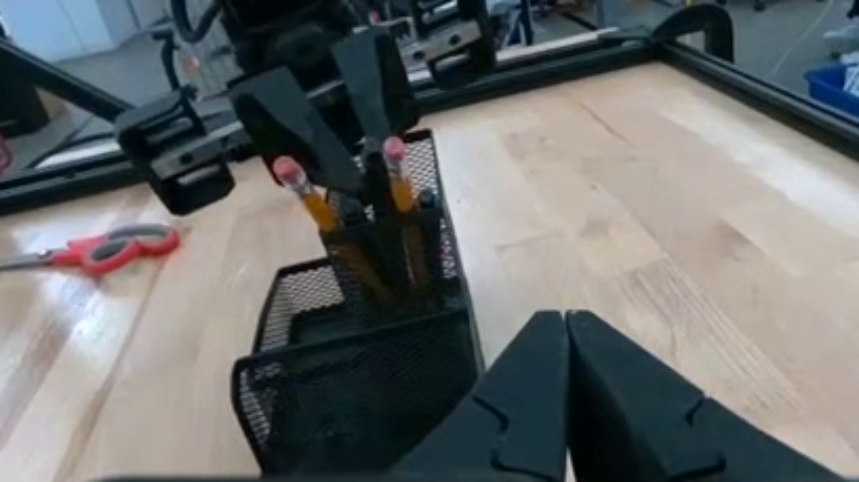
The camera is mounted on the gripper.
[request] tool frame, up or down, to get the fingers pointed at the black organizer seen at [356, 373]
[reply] down
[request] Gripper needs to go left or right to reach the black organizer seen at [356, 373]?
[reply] left
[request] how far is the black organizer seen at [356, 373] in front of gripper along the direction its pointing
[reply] 14.3 cm
